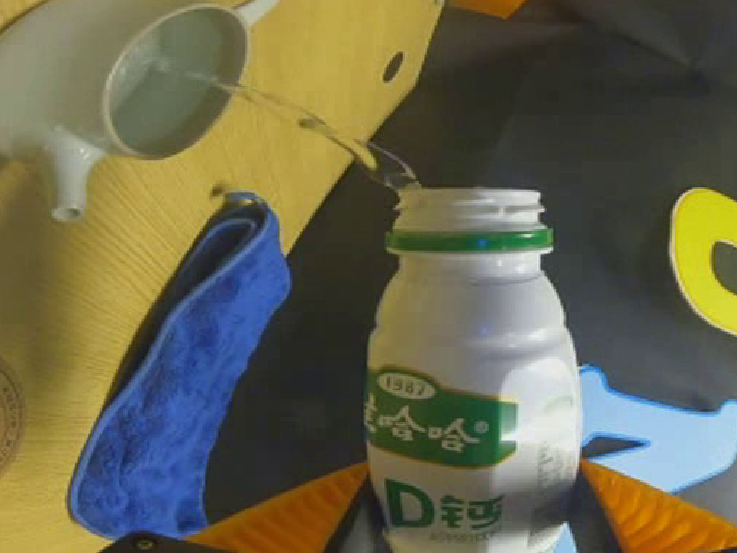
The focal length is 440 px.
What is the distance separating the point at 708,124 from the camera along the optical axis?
0.518 m

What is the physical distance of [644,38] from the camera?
55.0 cm

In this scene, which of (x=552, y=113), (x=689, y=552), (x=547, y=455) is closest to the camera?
(x=689, y=552)

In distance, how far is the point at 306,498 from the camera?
0.115m

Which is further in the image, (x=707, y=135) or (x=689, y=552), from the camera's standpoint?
(x=707, y=135)

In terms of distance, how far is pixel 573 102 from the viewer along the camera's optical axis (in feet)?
1.902

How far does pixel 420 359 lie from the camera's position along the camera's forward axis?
96mm

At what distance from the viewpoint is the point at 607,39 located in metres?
0.571

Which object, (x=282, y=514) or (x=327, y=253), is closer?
(x=282, y=514)

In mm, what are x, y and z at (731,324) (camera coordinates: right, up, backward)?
(518, -62, -465)

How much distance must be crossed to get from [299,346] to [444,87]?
499 mm

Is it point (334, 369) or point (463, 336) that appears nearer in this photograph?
point (463, 336)

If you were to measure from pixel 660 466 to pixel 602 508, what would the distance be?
0.484m

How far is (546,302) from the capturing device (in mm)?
99

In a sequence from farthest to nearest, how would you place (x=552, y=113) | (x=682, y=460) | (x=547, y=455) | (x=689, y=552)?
(x=552, y=113) > (x=682, y=460) > (x=547, y=455) > (x=689, y=552)

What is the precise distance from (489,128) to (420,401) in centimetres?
58.8

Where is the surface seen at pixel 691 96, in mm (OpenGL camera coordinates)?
(529, 387, -533)

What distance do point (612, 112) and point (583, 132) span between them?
8.1 centimetres

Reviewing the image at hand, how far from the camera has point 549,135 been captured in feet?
1.856

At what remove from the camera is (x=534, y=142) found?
0.568m

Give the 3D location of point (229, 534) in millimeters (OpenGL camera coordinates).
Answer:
(-40, -73, -90)

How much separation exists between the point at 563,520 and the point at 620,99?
70.1cm

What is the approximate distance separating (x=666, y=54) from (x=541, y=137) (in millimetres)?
371
